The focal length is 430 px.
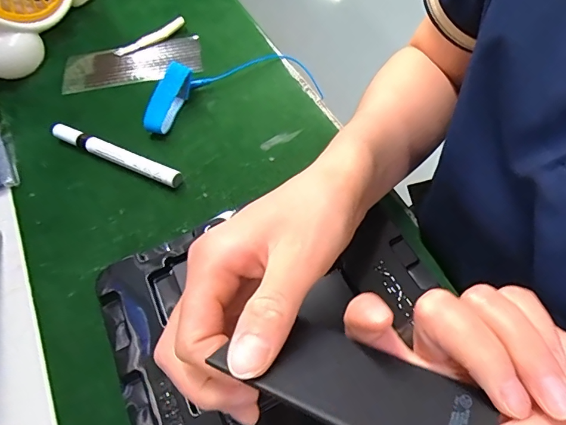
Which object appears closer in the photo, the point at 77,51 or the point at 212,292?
the point at 212,292

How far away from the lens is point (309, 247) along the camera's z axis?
7.57 inches

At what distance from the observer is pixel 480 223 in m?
0.25

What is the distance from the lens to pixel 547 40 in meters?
0.19

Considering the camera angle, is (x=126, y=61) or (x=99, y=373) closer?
(x=99, y=373)

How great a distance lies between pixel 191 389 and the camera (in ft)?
0.65

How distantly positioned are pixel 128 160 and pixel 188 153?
2.07 inches

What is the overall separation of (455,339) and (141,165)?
12.15 inches

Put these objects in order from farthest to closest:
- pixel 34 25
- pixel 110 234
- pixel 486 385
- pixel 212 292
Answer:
pixel 34 25 > pixel 110 234 > pixel 212 292 > pixel 486 385

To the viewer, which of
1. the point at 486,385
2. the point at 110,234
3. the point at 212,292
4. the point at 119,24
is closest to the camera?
the point at 486,385

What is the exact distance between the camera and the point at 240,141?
41.2 centimetres

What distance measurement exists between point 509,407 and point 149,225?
297 millimetres

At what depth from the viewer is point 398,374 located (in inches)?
7.09

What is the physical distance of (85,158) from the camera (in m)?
0.41

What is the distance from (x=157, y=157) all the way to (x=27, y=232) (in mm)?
124

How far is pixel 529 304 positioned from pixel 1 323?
0.35 m

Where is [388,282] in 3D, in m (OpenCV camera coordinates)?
(0.075, 0.049, 0.301)

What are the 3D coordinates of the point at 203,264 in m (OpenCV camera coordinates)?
(-0.035, 0.023, 0.192)

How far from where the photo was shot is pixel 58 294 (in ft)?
1.12

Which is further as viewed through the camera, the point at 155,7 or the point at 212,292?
the point at 155,7

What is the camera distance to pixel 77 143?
0.41m

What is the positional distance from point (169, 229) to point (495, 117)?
261 millimetres

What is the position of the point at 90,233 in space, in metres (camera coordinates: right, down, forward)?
(-0.163, 0.017, 0.373)
